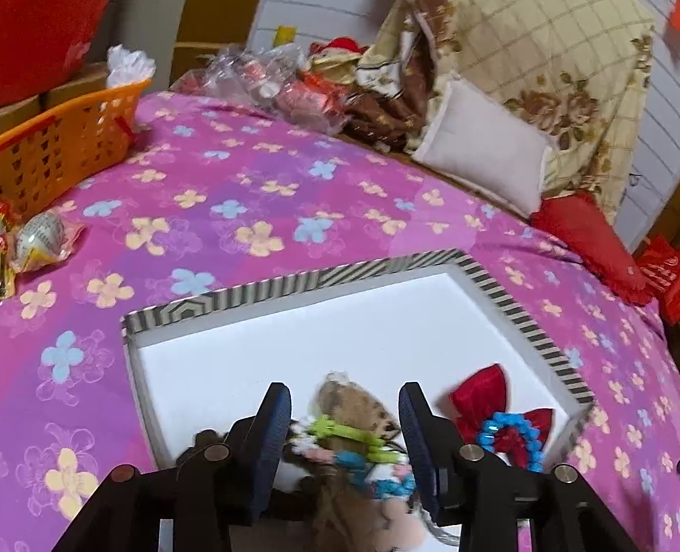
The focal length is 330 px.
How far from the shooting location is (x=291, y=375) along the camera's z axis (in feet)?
0.697

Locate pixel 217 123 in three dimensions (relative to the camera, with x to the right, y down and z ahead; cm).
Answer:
(-23.8, -30.3, 55.5)

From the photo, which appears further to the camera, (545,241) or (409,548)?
(545,241)

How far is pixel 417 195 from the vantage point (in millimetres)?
545

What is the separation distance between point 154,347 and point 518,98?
1147 mm

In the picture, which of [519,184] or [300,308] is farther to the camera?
[519,184]

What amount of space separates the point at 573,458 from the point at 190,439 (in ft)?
1.070

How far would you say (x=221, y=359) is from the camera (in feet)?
0.672

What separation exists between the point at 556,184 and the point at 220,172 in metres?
1.022

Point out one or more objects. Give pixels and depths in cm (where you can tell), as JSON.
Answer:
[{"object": "red bow", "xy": [484, 394], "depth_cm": 20.3}, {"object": "green clip", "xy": [341, 429], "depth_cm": 15.2}, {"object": "blue coil hair tie", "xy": [510, 437]}, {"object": "orange basket", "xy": [45, 143]}]

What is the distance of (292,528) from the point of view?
135 mm

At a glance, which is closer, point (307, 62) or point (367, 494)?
point (367, 494)

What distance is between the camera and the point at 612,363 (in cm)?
35.7

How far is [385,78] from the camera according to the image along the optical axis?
2.700 ft

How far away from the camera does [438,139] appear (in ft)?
2.748

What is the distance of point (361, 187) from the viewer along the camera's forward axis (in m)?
0.494

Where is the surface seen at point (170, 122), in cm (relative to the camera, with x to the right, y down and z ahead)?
(-30.6, -28.6, 48.8)

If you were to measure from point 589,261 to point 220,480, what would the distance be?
0.863m
